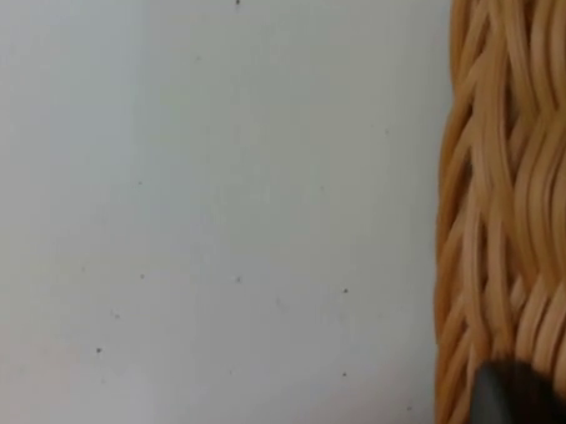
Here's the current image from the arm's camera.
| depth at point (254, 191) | 0.130 m |
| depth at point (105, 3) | 0.115 m |
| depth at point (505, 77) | 0.112 m |
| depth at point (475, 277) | 0.120 m |
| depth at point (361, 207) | 0.138 m |
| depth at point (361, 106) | 0.135 m |
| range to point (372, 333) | 0.143 m |
